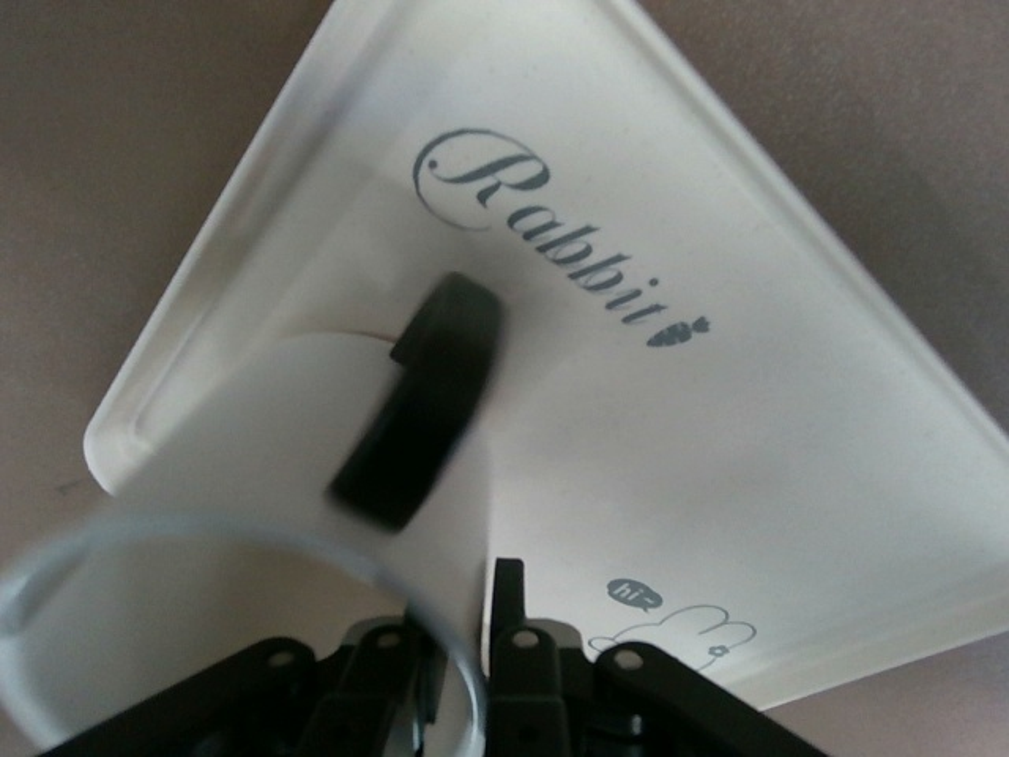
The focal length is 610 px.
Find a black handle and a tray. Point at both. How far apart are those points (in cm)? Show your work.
Black handle: at (424, 401), depth ≈ 12.8 cm
Tray: at (759, 412), depth ≈ 18.4 cm
Gap across the image ≈ 9.3 cm
Depth gap = 18.4 - 12.8 = 5.6 cm
Distance = √(gap across the image² + depth gap²) = √(9.3² + 5.6²) = 10.9 cm
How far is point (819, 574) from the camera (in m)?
0.237
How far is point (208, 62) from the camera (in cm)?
13.2
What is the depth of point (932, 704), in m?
0.303
